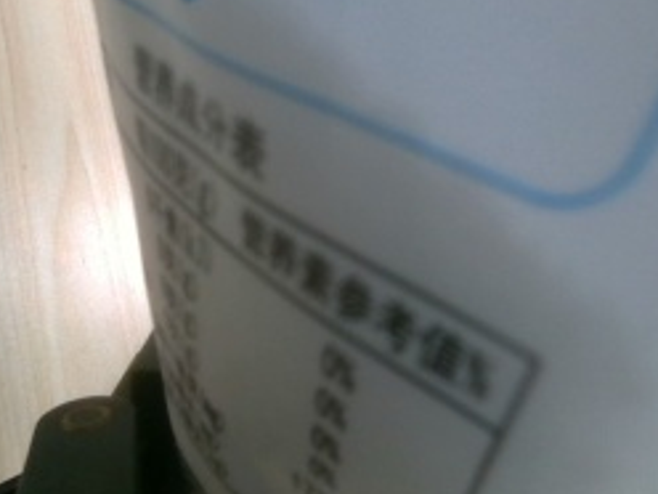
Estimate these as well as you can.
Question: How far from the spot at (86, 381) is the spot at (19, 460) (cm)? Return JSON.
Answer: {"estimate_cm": 3.2}

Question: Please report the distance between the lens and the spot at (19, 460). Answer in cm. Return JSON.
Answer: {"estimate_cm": 13.7}

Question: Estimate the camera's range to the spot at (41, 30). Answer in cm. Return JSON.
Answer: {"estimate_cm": 17.6}

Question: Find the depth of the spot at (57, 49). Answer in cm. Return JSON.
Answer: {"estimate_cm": 18.1}

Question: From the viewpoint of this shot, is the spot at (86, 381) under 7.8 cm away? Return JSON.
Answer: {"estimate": false}

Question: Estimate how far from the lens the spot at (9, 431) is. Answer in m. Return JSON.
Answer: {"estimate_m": 0.135}

